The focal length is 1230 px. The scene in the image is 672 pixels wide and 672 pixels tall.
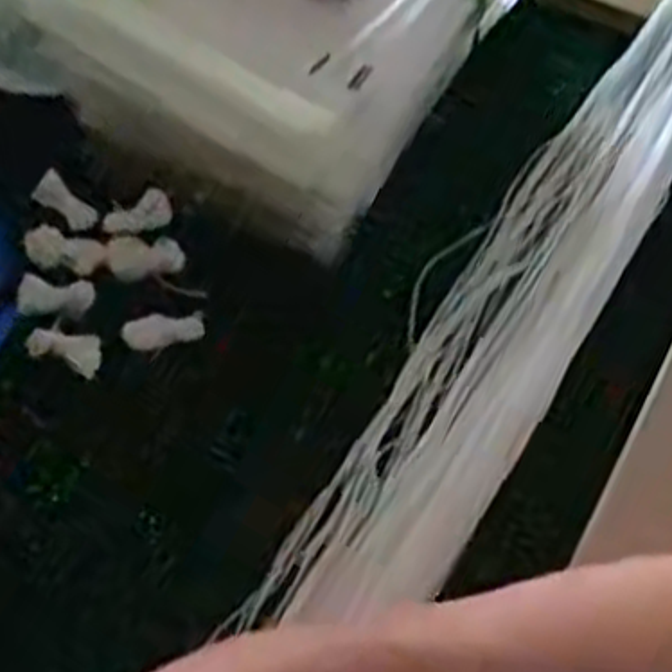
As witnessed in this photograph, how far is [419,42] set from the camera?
1.674 feet

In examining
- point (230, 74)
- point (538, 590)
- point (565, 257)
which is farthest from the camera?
point (565, 257)

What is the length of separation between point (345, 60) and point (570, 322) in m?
0.153

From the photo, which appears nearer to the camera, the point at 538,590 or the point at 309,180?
the point at 538,590

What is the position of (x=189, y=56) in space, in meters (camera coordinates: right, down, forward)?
(-0.059, -0.112, 0.491)

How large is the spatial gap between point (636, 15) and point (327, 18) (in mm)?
206

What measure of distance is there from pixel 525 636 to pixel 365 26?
0.852 feet

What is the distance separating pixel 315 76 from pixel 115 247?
0.111 meters

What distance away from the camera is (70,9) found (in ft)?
1.595

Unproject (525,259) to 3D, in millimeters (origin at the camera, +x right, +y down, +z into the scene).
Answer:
(83, -33, 545)

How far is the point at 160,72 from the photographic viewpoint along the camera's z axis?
19.49 inches

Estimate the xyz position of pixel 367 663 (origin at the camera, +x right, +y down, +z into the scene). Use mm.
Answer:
(9, 91, 342)

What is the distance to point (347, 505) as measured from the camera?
455 mm

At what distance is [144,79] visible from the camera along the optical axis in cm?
49.8

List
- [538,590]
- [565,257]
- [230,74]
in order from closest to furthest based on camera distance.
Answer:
[538,590] < [230,74] < [565,257]

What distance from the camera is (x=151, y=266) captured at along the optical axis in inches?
20.07

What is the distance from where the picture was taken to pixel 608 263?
22.20 inches

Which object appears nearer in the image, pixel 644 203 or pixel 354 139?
pixel 354 139

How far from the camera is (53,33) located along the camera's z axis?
0.495 meters

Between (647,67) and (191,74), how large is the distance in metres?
0.229

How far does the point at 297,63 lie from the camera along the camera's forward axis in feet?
1.608

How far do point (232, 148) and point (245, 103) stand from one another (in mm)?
20

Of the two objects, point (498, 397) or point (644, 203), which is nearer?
point (498, 397)
